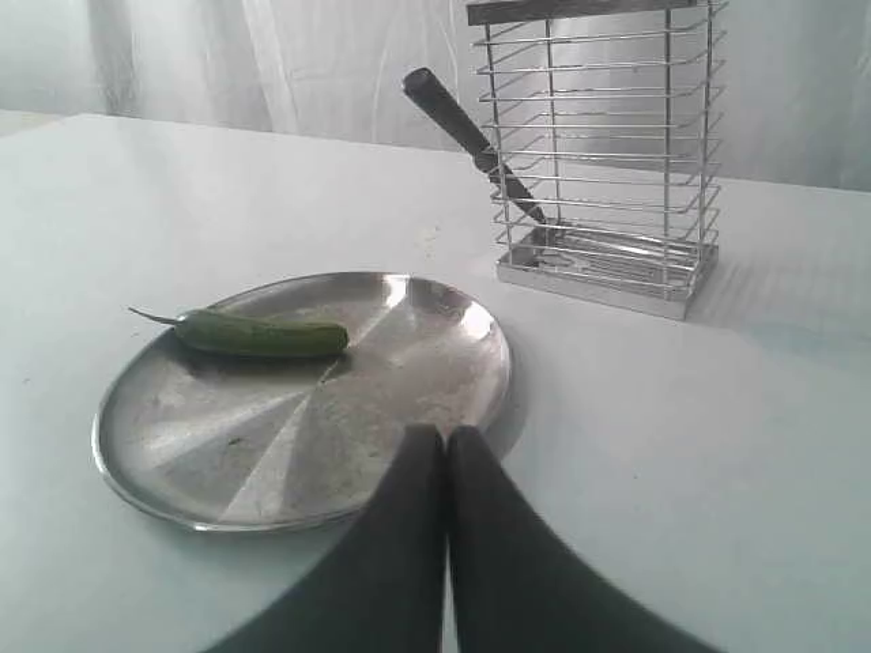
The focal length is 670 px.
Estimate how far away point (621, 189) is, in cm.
72.3
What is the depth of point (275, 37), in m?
1.061
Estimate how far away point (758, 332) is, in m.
0.466
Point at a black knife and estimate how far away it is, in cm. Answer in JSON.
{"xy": [462, 129], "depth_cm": 49.0}
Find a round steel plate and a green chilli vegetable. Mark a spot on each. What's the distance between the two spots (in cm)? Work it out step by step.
Round steel plate: pixel (381, 395), depth ≈ 44.0 cm
Green chilli vegetable: pixel (260, 336), depth ≈ 47.8 cm
Gap in the image plane ≈ 9.6 cm
Depth gap = 47.8 - 44.0 = 3.8 cm
Total distance = sqrt(gap in the image plane^2 + depth gap^2) = sqrt(9.6^2 + 3.8^2) = 10.3 cm
